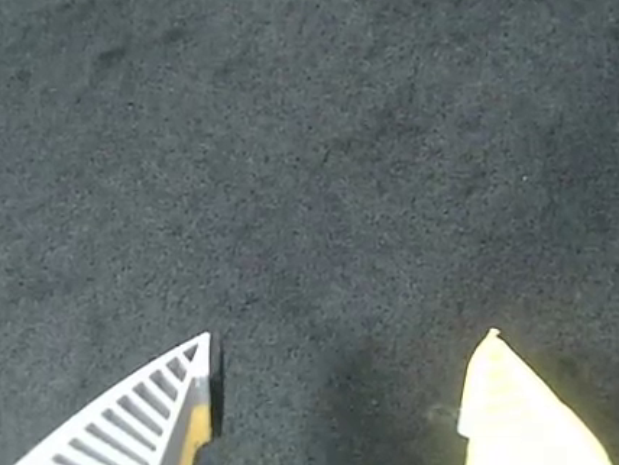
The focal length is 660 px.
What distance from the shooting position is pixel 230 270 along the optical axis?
163mm

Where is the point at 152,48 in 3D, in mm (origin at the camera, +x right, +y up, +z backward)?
(-42, 50, -177)

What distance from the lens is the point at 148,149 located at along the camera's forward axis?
17.1 centimetres

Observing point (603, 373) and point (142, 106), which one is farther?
point (142, 106)

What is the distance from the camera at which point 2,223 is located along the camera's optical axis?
0.17 m

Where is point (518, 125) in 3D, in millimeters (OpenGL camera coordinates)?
(50, 25, -164)

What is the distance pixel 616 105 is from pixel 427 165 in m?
0.04

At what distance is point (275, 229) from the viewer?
0.537ft

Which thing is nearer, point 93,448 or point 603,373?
point 93,448

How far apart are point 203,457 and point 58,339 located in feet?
0.16

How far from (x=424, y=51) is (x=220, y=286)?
0.08 metres

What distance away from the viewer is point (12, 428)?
0.522 feet

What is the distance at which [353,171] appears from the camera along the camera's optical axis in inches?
6.49

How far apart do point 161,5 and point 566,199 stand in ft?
0.38

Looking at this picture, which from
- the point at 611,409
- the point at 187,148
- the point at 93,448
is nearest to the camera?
the point at 93,448

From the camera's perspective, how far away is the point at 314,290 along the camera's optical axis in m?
0.16

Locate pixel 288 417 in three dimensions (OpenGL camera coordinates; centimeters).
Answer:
(-0.5, -4.4, -15.4)

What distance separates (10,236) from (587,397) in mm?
146

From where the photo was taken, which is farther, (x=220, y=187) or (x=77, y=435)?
(x=220, y=187)

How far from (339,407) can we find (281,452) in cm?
1.7

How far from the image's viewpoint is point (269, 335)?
0.16 meters

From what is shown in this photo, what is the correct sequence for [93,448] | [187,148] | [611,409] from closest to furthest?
1. [93,448]
2. [611,409]
3. [187,148]

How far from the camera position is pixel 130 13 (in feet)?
0.59
